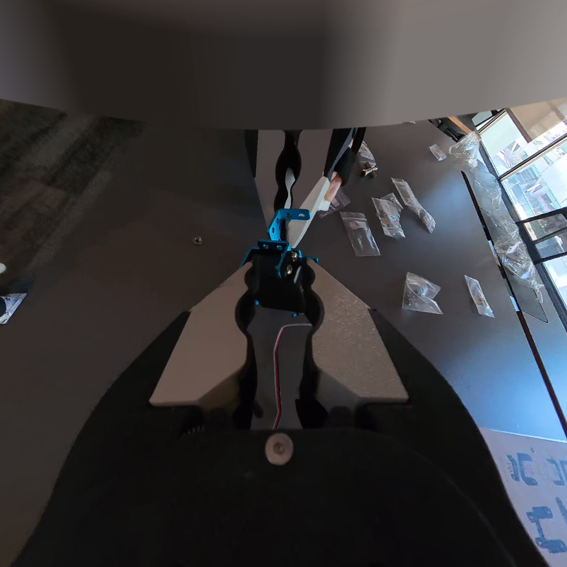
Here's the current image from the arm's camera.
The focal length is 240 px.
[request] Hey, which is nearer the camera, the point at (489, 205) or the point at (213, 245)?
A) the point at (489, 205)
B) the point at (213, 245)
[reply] B
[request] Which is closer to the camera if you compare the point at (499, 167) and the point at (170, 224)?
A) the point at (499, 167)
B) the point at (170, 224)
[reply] B
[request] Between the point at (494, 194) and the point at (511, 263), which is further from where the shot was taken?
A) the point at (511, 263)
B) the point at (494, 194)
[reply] B
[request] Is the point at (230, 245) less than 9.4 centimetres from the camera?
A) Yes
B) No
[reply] B
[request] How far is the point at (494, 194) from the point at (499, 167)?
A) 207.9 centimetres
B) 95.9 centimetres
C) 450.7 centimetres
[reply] C
